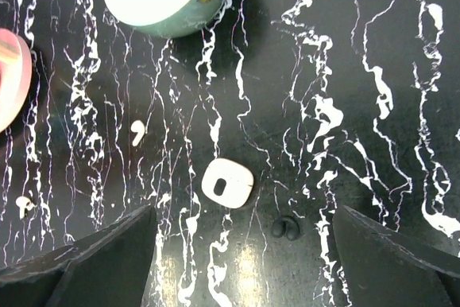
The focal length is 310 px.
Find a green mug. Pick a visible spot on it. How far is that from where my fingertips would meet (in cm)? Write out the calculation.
Where the fingertips would meet: at (242, 211), depth ≈ 14.9 cm
Green mug: at (168, 7), depth ≈ 31.2 cm
Forward = object depth - fingertip depth = 31.2 - 14.9 = 16.3 cm
Right of the fingertips ≈ -7.7 cm
Down from the fingertips ≈ -18.4 cm
Straight-line distance = √(forward² + right² + down²) = √(16.3² + (-7.7)² + (-18.4)²) = 25.8 cm
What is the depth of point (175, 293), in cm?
34.6
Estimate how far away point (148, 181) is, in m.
0.382
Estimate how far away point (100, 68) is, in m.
0.444
